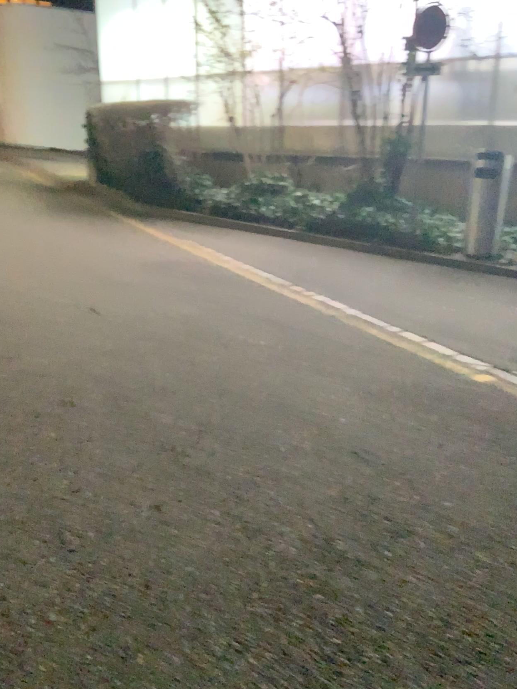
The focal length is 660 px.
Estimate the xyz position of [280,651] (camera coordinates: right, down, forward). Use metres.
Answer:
(0.06, 0.89, 1.90)

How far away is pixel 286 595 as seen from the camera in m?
2.13

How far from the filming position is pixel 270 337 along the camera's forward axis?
458cm

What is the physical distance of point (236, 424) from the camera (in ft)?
10.8

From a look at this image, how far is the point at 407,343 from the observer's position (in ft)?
15.2

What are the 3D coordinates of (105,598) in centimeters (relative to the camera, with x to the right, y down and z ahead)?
(-48, 81, 208)

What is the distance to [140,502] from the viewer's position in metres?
2.61

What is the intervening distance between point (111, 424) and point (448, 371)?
84.0 inches

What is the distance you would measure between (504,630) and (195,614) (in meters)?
0.94

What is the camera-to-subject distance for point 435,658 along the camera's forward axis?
75.2 inches

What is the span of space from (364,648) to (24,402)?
2.22m

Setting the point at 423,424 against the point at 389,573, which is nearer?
the point at 389,573

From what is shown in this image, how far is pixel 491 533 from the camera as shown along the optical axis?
8.27ft

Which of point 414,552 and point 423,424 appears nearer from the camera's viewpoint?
point 414,552

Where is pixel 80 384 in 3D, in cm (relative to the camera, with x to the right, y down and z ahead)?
(-99, 22, 369)

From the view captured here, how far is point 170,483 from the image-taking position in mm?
2752

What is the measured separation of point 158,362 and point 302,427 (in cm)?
115

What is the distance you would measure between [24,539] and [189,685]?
0.89m

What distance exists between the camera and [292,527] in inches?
98.3

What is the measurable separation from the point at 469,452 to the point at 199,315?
2.40m
